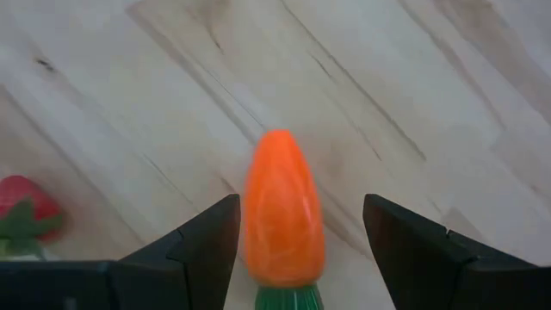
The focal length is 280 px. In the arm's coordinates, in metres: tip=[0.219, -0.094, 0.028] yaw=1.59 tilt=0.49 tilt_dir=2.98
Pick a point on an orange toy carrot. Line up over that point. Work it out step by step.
Orange toy carrot: at (284, 227)
Where the gripper would land: (298, 202)
Gap right in the image ≈ -0.006 m
Gap up in the image ≈ -0.011 m
Image right, in the arm's axes = (cos(yaw), sin(yaw)) = (cos(1.59), sin(1.59)) = (-0.019, 1.000)
Image up, in the arm's axes = (-sin(yaw), cos(yaw)) = (-1.000, -0.019)
Move = gap right × image right + gap up × image up = -0.006 × (-0.019, 1.000) + (-0.011) × (-1.000, -0.019) = (0.011, -0.006) m
Goal = tip + move = (0.219, -0.094) + (0.011, -0.006) = (0.230, -0.100) m
Length of the move = √(0.011² + (-0.006)²) = 0.013 m
Already lined up (within 0.02 m)? 0.013 < 0.02, so yes
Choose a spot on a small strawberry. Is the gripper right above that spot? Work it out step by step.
Small strawberry: at (31, 218)
Where the gripper would land: (298, 202)
Gap right in the image ≈ -0.117 m
Gap up in the image ≈ -0.007 m
Image right, in the arm's axes = (cos(yaw), sin(yaw)) = (cos(1.59), sin(1.59)) = (-0.019, 1.000)
Image up, in the arm's axes = (-sin(yaw), cos(yaw)) = (-1.000, -0.019)
Move = gap right × image right + gap up × image up = -0.117 × (-0.019, 1.000) + (-0.007) × (-1.000, -0.019) = (0.009, -0.117) m
Goal = tip + move = (0.219, -0.094) + (0.009, -0.117) = (0.228, -0.211) m
Length of the move = √(0.009² + (-0.117)²) = 0.117 m
Lined up (within 0.02 m)? 0.117 ≥ 0.02, so no
